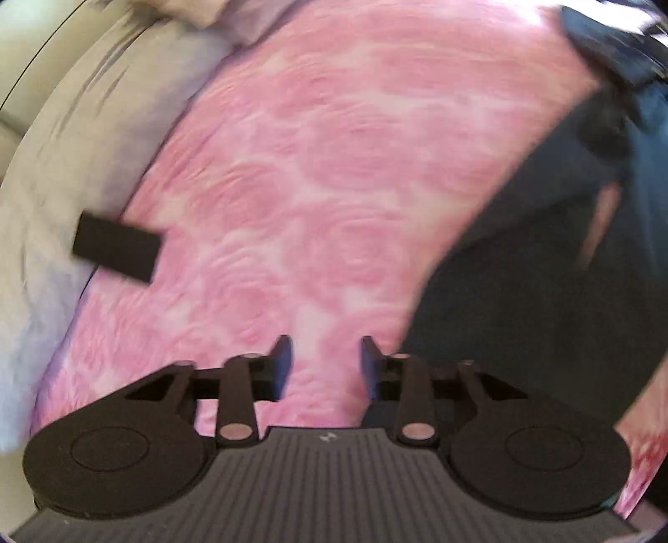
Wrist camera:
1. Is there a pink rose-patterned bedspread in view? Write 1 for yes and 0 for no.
1
